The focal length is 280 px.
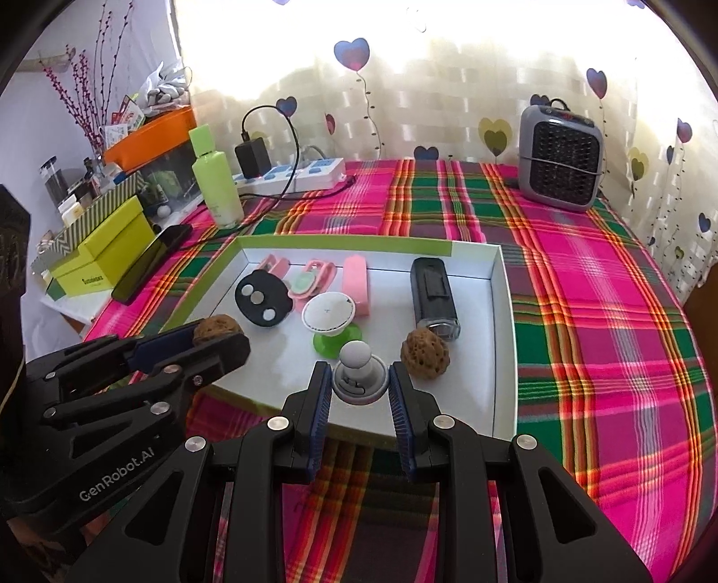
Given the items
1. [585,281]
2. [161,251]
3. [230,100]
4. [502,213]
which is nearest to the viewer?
[585,281]

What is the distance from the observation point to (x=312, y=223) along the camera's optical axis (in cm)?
30.9

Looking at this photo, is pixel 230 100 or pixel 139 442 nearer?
pixel 139 442

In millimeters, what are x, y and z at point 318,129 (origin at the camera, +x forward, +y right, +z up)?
(468, -76, 339)

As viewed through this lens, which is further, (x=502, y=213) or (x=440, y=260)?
(x=502, y=213)

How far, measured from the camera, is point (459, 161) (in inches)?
16.06

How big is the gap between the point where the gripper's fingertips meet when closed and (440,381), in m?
0.059

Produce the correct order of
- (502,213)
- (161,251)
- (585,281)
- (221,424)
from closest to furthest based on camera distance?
(221,424), (585,281), (502,213), (161,251)

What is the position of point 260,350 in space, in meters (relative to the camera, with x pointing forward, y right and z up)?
(0.196, -0.072, -0.037)

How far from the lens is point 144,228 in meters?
0.384

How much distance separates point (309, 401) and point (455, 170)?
1.367 ft

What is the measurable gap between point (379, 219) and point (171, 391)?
262 mm

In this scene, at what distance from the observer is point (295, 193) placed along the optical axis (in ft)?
1.284

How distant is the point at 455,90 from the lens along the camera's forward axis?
349 millimetres

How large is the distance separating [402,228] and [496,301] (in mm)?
128

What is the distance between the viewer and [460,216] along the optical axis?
279mm

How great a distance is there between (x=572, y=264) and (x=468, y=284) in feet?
0.402

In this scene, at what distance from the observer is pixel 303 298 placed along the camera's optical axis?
201 mm

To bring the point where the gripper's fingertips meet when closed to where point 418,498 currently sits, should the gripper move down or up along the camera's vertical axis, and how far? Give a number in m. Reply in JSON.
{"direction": "down", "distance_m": 0.066}

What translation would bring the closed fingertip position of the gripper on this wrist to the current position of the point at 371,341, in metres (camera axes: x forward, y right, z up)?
(0.058, 0.009, 0.008)

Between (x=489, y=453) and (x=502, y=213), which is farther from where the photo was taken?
(x=502, y=213)

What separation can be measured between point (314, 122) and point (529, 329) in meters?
0.515

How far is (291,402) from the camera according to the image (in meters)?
0.090

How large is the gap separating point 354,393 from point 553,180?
1.108 feet

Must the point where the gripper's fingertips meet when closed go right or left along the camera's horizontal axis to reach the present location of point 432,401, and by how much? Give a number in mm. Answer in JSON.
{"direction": "right", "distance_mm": 26}

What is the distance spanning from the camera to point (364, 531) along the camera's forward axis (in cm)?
10.5

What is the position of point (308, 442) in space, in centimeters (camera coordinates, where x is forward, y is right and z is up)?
(7.2, -1.4, -4.1)
